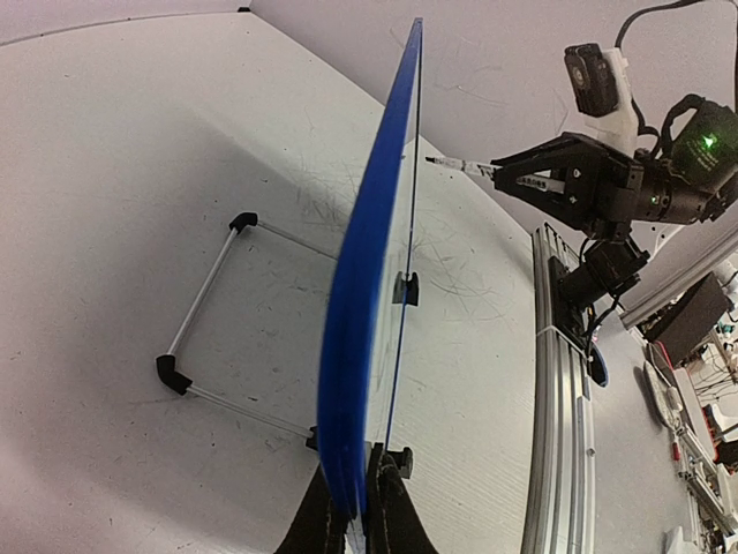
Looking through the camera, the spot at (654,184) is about 251 millimetres away.
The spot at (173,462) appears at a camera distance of 178 millimetres.
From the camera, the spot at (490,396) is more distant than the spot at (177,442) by 168 millimetres.
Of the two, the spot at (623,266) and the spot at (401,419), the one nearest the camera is the spot at (401,419).
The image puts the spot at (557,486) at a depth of 309 millimetres.
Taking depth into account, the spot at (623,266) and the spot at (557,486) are 326 millimetres apart.
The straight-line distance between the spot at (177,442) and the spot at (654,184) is 382 millimetres.
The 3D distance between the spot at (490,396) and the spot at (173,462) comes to 288 millimetres.
